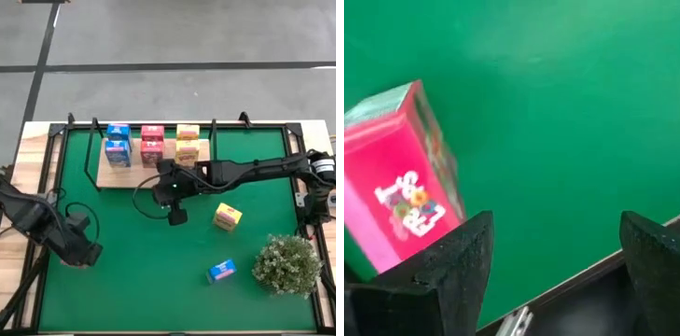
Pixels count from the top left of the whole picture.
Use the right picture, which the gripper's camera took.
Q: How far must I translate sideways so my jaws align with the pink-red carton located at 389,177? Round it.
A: 7 cm left.
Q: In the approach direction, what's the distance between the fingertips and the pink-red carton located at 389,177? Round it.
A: That'd be 2 cm.
